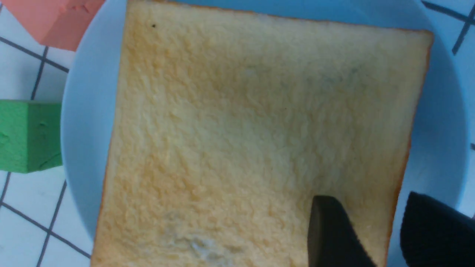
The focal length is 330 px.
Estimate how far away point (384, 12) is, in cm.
14.7
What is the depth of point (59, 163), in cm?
19.3
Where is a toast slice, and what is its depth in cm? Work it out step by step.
Position in the image: (268, 100)
Edge pixels: (113, 132), (405, 164)
Span in pixels = sqrt((405 - 113)^2 + (164 - 132)^2) = 294 px
Real span: about 11.4 cm
Depth = focal length * real span / span in pixels = 330 * 11.4 / 294 = 12.8 cm
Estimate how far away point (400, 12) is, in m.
0.142
